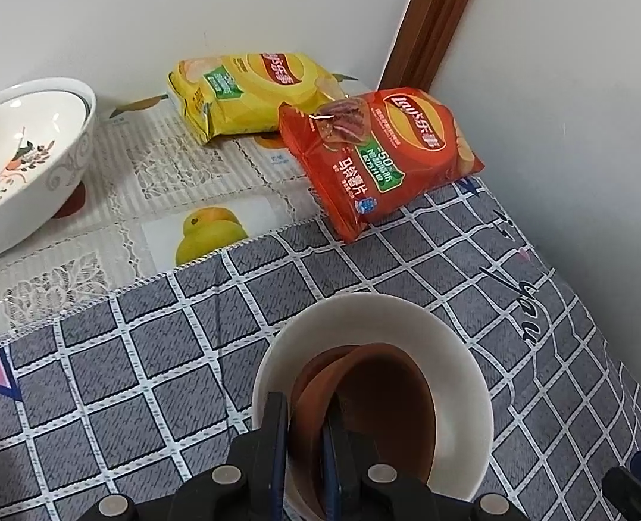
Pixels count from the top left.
<question>What's the z-distance of the spot at pixel [260, 100] from the camera in cm? Number only.</question>
<answer>30.9</answer>
<question>What's the z-distance of the spot at pixel [41, 64] from the camera in cm? Number only.</question>
<answer>24.6</answer>
<question>What's the z-distance of the spot at pixel [66, 261] from the camera in cm? Number only.</question>
<answer>20.9</answer>
<question>What's the z-distance of the spot at pixel [588, 232] from the camera in cm? Number only.</question>
<answer>39.1</answer>
<question>What's the z-distance of the spot at pixel [585, 222] from the camera in cm? Number only.</question>
<answer>39.1</answer>
<question>What's the z-distance of the spot at pixel [364, 238] from the camera in cm? Number only.</question>
<answer>29.2</answer>
<question>Find the distance between the spot at pixel [331, 458] and the camera. (in cm) Number only.</question>
<answer>8.0</answer>
